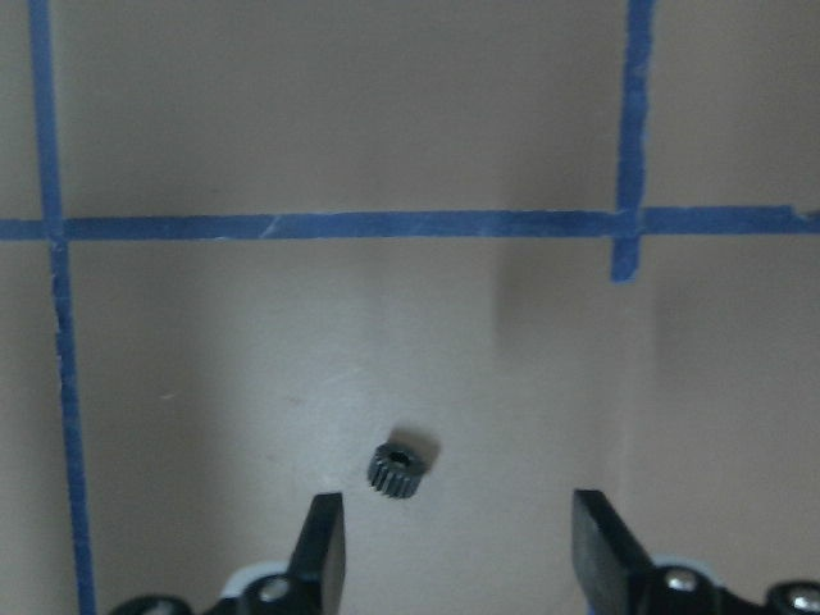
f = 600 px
Q: How wide is the small dark bearing gear @ (x=397, y=470) from the gripper's point of view? No need to be exact.
A: about 0.02 m
Q: What depth does the camera see the small dark bearing gear @ (x=397, y=470) at? No need to be exact.
A: about 0.24 m
